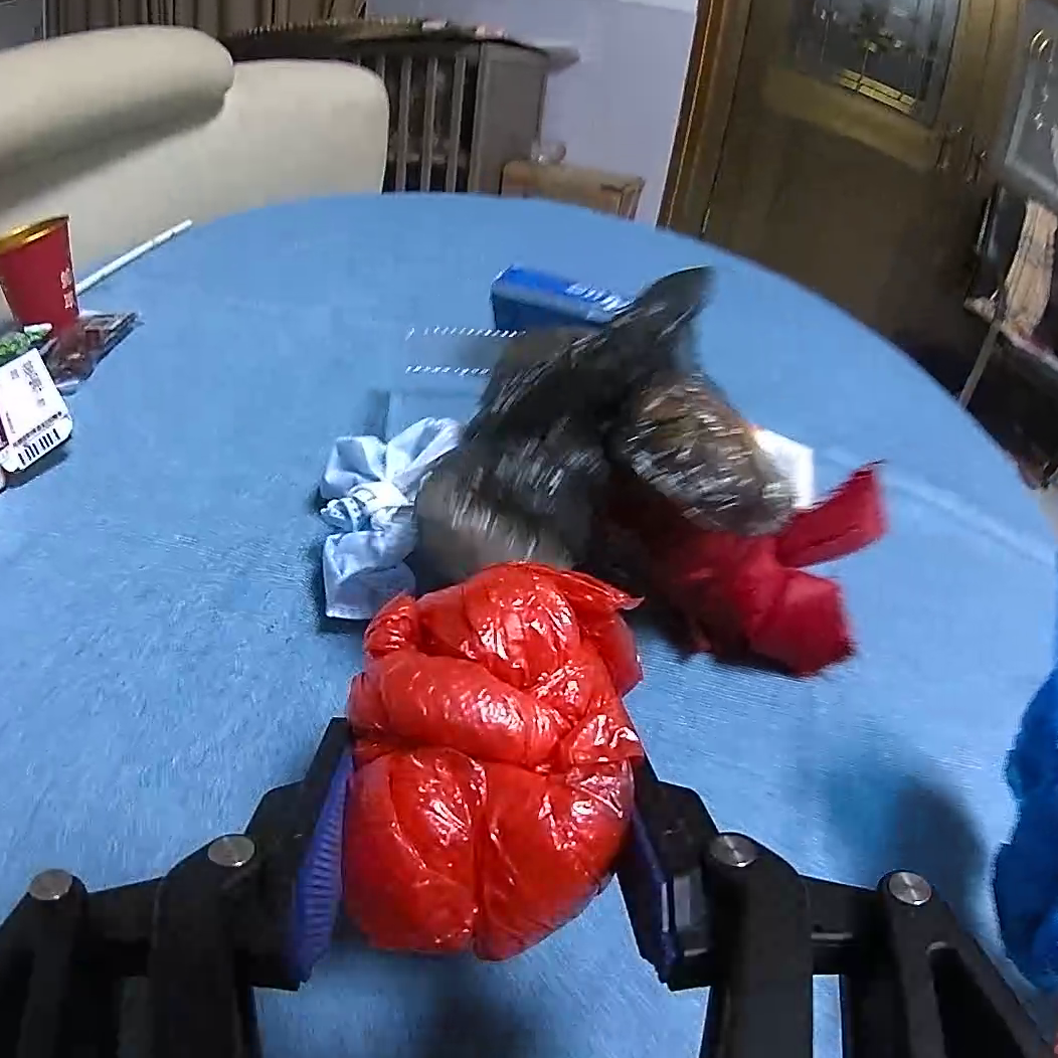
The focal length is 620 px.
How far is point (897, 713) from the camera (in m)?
0.197
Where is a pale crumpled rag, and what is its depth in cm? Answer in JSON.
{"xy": [375, 501], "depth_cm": 20.7}
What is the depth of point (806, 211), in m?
1.880
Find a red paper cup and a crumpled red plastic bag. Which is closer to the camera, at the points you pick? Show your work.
Red paper cup: pixel (35, 275), depth: about 31.3 cm
Crumpled red plastic bag: pixel (491, 772), depth: about 9.3 cm
Depths: 9.3 < 31.3
Closer to the camera: crumpled red plastic bag
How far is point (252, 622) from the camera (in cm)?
20.6
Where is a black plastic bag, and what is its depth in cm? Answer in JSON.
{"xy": [596, 430], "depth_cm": 17.3}
